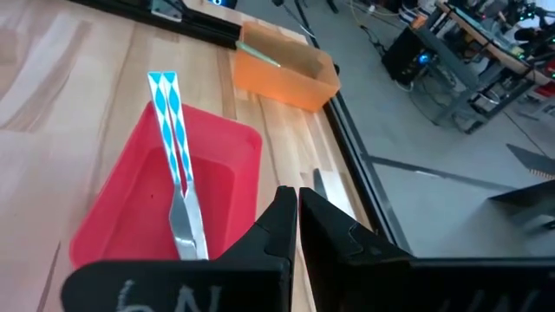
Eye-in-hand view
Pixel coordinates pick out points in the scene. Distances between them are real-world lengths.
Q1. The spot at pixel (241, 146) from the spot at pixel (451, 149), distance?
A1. 288.8 cm

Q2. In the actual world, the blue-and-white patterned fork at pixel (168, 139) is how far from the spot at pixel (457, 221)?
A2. 224.5 cm

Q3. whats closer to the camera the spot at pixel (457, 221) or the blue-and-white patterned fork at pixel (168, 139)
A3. The blue-and-white patterned fork at pixel (168, 139)

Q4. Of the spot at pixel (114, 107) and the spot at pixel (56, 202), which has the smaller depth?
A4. The spot at pixel (56, 202)

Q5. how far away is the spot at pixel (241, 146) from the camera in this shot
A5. 34.1 cm

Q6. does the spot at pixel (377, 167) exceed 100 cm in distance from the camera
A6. Yes

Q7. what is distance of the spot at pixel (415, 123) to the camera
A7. 271.5 cm

